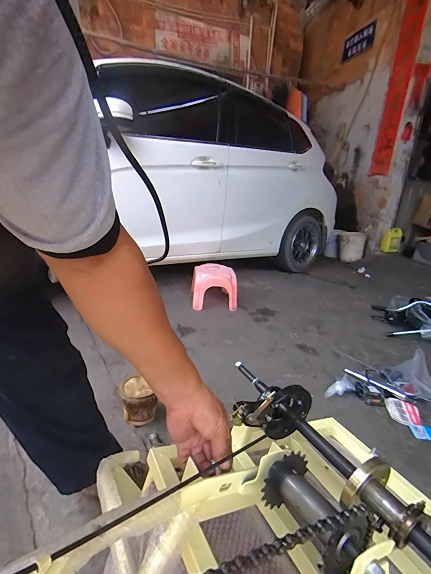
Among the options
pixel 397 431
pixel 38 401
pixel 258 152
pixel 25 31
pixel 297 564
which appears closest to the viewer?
pixel 25 31

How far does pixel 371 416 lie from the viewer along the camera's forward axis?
1.081m

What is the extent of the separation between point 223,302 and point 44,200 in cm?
180.7

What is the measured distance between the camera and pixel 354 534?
0.296 metres

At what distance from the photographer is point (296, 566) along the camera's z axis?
387 mm

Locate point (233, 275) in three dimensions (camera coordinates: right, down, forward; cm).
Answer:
(11.1, -7.4, 187.3)

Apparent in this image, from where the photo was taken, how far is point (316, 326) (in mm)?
1735

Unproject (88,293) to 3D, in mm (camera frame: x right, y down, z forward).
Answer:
(-127, 7, 300)

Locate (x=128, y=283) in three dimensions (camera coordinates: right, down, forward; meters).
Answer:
(-0.087, -0.004, 0.297)

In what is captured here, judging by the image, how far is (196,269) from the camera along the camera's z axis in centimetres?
193.0

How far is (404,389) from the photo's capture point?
1.201m

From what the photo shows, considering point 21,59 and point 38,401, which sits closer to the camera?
point 21,59

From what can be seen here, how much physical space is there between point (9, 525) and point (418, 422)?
1233mm

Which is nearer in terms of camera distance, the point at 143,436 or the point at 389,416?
the point at 143,436

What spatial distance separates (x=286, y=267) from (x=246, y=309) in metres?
1.001

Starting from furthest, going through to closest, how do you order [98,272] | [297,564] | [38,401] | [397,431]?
[397,431] → [38,401] → [297,564] → [98,272]

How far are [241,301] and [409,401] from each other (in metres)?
1.062

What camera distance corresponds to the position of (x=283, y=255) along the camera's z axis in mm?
2601

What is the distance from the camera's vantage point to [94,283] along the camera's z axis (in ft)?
0.963

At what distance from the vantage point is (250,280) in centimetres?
244.0

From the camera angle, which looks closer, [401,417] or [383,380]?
[401,417]

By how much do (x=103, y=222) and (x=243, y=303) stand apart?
69.19 inches

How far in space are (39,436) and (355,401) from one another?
1048 millimetres
